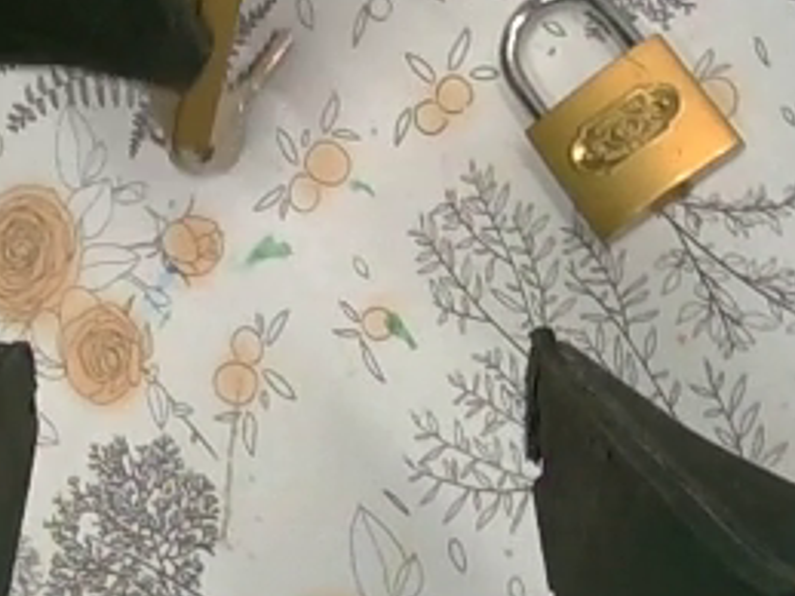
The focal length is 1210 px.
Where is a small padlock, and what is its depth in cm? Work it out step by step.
Pixel: (639, 130)
Endpoints: (536, 149), (671, 48)
Span in the image = √((671 − 536)² + (149 − 48)²) = 169 px
Real span ≈ 3.6 cm
Depth = focal length × real span ÷ span in the image = 1210 × 3.6 ÷ 169 = 25.8 cm
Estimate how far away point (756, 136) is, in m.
0.260
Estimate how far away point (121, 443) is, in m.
0.323
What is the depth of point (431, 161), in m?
0.294
